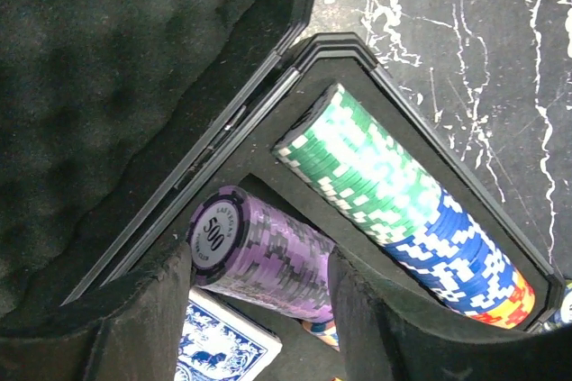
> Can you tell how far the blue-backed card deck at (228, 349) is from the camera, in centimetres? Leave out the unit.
17.6
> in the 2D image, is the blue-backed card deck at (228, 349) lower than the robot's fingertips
yes
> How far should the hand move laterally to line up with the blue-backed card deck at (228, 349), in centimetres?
left 1.4
